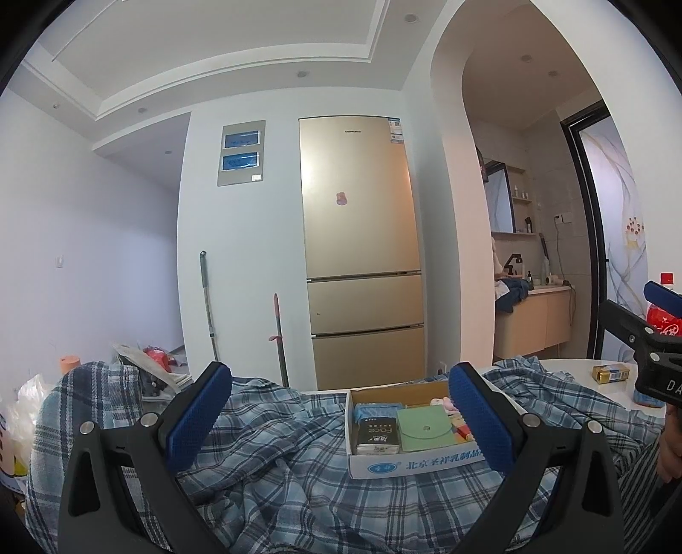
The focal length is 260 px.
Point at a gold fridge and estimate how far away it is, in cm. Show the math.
Pixel: (358, 206)
Edge pixels: (305, 254), (417, 246)
Apparent size = √((417 - 305)² + (254 - 246)²) = 112 px
True size ≈ 51.4 cm
Depth = focal length × true size / apparent size = 260 × 51.4 / 112 = 119.3 cm
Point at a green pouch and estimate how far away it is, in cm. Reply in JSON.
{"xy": [425, 428], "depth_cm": 29.9}
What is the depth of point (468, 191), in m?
1.27
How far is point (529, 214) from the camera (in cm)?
176.4
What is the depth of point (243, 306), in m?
1.62
